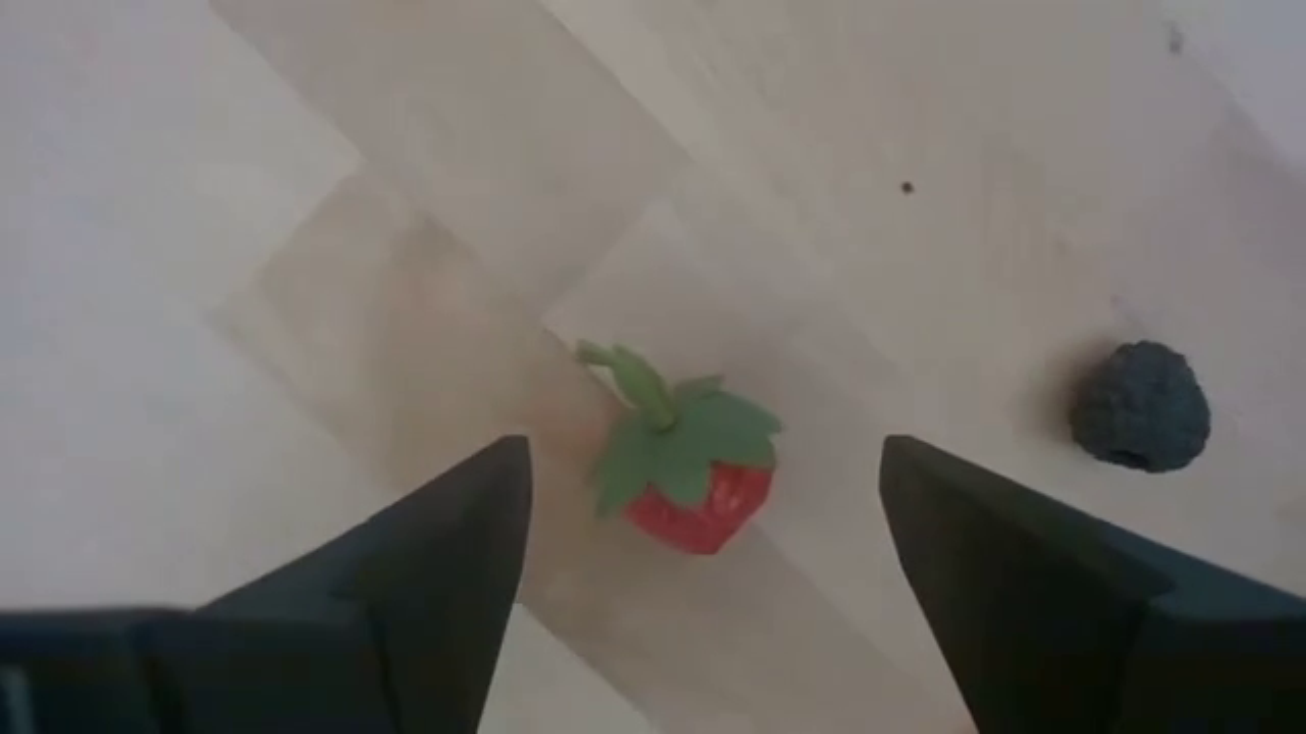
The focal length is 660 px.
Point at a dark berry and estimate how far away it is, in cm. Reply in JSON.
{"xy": [1143, 404], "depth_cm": 13.9}
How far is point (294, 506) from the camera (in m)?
0.140
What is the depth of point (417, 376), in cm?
14.0
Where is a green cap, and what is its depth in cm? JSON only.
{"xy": [692, 480], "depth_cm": 11.2}
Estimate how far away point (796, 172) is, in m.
0.144
